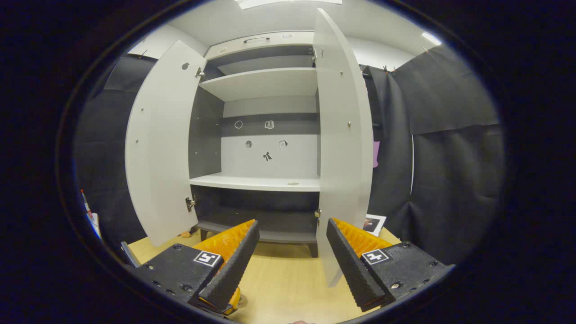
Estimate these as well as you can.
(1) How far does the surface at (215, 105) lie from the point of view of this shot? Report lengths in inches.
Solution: About 23.5 in.
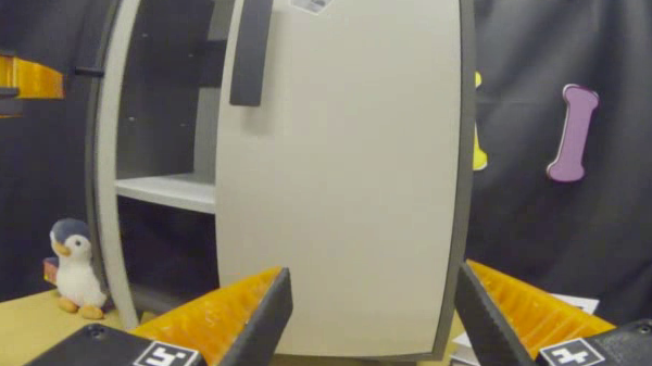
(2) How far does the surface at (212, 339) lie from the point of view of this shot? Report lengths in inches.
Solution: About 3.9 in.
